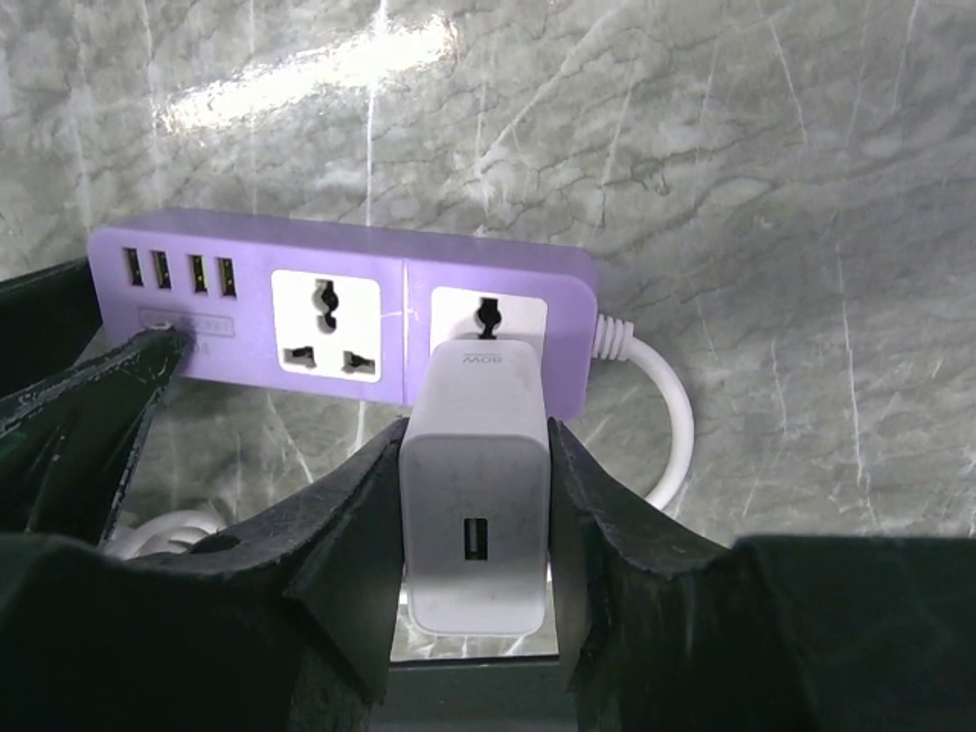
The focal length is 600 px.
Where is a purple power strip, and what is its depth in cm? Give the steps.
Pixel: (177, 247)
Edges: (331, 394), (348, 226)
Size in the image = √((348 - 331)² + (394 - 226)²) = 169 px
Actual size ≈ 5.4 cm
Depth = focal length × actual size / size in the image = 600 × 5.4 / 169 = 19.2 cm
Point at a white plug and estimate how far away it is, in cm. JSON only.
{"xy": [476, 441], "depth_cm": 11.8}
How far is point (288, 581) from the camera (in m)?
0.065
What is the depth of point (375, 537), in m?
0.102
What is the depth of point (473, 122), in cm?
18.2
